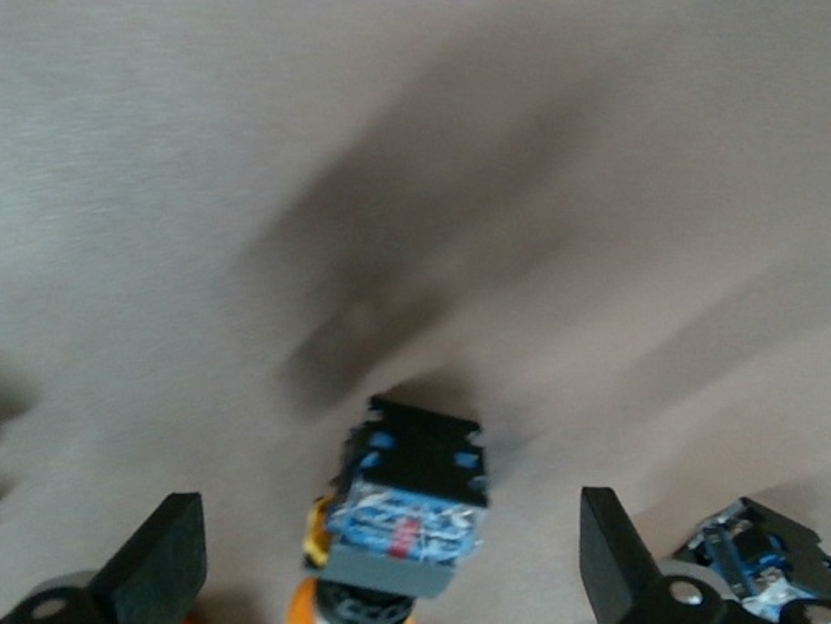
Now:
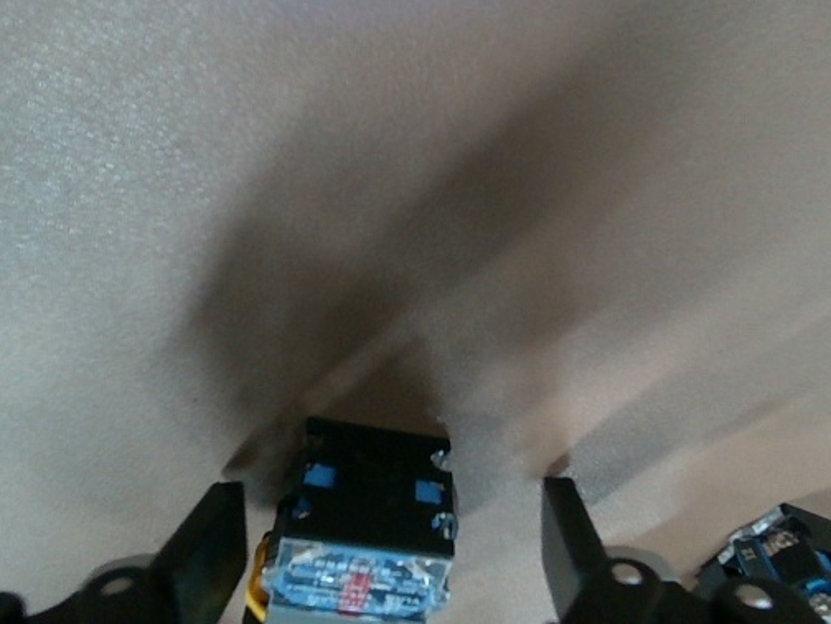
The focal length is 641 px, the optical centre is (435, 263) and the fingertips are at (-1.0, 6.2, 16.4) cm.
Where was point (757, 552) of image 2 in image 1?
[721, 536]
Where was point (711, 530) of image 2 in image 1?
[684, 519]
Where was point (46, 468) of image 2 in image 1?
[128, 425]
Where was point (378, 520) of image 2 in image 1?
[429, 475]
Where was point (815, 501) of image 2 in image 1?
[769, 496]
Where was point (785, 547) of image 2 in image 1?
[743, 531]
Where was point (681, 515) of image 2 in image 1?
[660, 505]
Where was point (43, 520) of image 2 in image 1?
[123, 477]
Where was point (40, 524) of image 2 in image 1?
[120, 480]
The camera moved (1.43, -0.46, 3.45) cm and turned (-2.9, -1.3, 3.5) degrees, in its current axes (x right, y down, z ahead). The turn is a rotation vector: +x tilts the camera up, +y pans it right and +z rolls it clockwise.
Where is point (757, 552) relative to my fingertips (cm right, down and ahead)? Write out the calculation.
Same point in image 1: (721, 536)
Lens distortion: small
Without the rotation = (721, 536) rotated by (2.9, 1.3, -3.5) degrees = (748, 483)
Disparity in y = 483 − 552 = -69 px
Pixels from centre = 483 − 263 = 220 px
Depth = (focal length × move down − pixels from centre × move ahead) / disparity = (641 × (-0.46) − 220 × 3.45) / (-69) = (-294.86 − 759) / (-69) = -1053.86 / (-69) = 15.3 cm
Right of the camera = (x − centre x) × depth / focal length = (757 − 435) × 15.3 / 641 = 7.7 cm
Down from the camera = (y − centre y) × depth / focal length = (552 − 263) × 15.3 / 641 = 6.9 cm
From the fingertips = (right, down, depth) − fingertips = (7.7, 6.9, 15.3) − (-1.0, 6.2, 16.4) = (8.7, 0.7, -1.1) cm
Would the fingertips close on that exact spot? no
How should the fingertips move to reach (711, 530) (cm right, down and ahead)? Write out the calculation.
Same point in image 1: (684, 519)
Lens distortion: small
Without the rotation = (684, 519) rotated by (2.9, 1.3, -3.5) degrees = (710, 468)
Disparity in y = 468 − 530 = -62 px
Pixels from centre = 468 − 263 = 205 px
Depth = (focal length × move down − pixels from centre × move ahead) / disparity = (641 × (-0.46) − 205 × 3.45) / (-62) = (-294.86 − 707.25) / (-62) = -1002.11 / (-62) = 16.2 cm
Right of the camera = (x − centre x) × depth / focal length = (711 − 435) × 16.2 / 641 = 7.0 cm
Down from the camera = (y − centre y) × depth / focal length = (530 − 263) × 16.2 / 641 = 6.7 cm
From the fingertips = (right, down, depth) − fingertips = (7.0, 6.7, 16.2) − (-1.0, 6.2, 16.4) = (8.0, 0.5, -0.2) cm
Would the fingertips close on that exact spot? no
